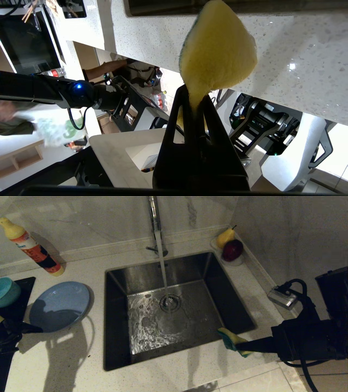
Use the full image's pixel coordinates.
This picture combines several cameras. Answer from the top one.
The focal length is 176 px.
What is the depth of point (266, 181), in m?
0.977
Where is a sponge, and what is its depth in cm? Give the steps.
Location: (218, 57)
Endpoints: (180, 73), (245, 27)
Apparent span = sqrt((245 - 180)^2 + (73 - 27)^2) = 80 px
Physical span ≈ 5.2 cm
Depth = focal length * physical span / apparent span = 176 * 5.2 / 80 = 11.4 cm
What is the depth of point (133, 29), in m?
0.403
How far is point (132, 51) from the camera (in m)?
0.437
